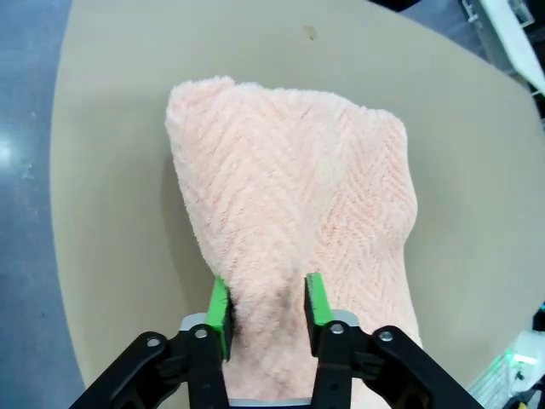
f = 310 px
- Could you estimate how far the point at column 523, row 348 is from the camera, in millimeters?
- 642 millimeters.
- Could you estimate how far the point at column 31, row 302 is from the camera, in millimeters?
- 174 millimeters.
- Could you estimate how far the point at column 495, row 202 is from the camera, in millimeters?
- 432 millimeters.
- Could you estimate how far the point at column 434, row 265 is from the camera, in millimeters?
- 337 millimeters.
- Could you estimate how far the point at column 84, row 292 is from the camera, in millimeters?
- 189 millimeters.
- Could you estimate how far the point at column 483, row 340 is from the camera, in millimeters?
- 375 millimeters.
